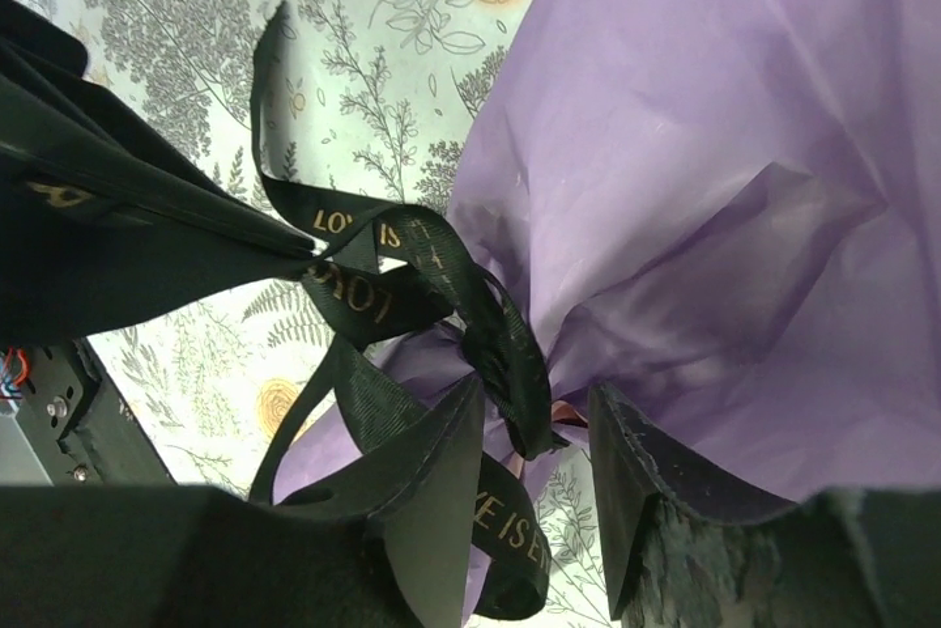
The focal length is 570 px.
> Does the lilac paper at 770,209 lie left or right of the jaws?
(a) right (b) left
a
> What advance is still needed to bring the fingertips level with the lilac paper at 770,209?
(a) 1.5 cm (b) 0.8 cm (c) 4.9 cm (d) 2.7 cm
d
